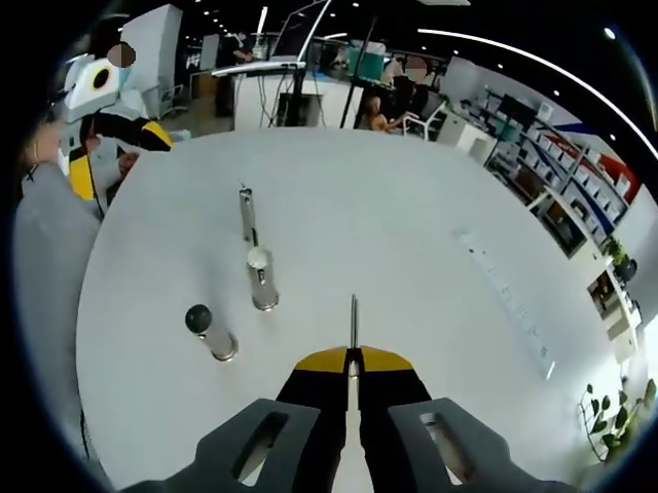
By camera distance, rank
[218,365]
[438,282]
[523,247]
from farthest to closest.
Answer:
[523,247], [438,282], [218,365]

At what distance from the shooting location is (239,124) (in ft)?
5.00

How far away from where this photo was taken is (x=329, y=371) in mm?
81

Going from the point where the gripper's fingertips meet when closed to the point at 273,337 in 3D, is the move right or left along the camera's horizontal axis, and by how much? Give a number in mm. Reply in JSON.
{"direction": "left", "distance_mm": 64}

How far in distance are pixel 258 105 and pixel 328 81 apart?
2.228 ft

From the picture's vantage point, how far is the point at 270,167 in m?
0.35

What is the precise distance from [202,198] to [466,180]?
0.65 metres

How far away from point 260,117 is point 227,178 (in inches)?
66.77

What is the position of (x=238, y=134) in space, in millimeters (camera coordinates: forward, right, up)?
(429, -253, 284)

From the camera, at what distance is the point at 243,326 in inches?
6.81

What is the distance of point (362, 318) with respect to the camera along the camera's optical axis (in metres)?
0.20

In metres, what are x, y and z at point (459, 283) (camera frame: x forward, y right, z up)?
(0.265, 0.158, -0.044)

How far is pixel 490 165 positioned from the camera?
3349mm

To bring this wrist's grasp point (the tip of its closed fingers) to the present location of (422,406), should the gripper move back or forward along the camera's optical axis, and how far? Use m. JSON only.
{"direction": "back", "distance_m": 0.074}

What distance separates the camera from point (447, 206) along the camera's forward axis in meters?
0.40

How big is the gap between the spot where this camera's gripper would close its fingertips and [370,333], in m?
0.08

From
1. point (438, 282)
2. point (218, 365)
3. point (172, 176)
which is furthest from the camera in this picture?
point (172, 176)

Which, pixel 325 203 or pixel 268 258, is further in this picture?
pixel 325 203

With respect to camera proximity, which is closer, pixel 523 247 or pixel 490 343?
pixel 490 343

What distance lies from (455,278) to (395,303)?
0.362 feet

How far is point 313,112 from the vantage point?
1.79m

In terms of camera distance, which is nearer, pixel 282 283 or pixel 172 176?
pixel 282 283

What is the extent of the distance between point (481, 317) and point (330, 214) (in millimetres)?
249

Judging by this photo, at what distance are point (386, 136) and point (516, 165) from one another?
174.08 inches

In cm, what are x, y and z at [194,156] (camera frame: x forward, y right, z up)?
(33.5, -29.7, 19.1)

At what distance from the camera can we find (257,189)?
0.985ft

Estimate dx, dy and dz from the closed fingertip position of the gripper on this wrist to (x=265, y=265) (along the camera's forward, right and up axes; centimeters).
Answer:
(1.9, -5.7, 5.2)
